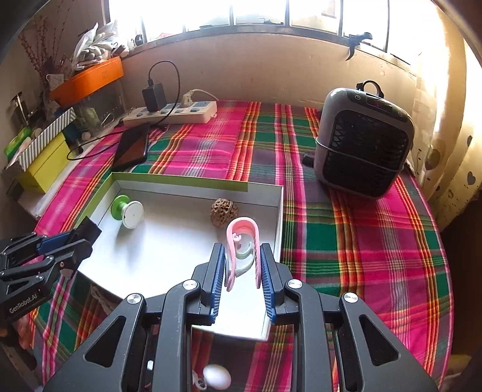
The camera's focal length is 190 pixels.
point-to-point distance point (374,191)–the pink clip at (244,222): 18.3 centimetres
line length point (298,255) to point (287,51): 46.5 centimetres
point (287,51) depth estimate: 34.0 centimetres
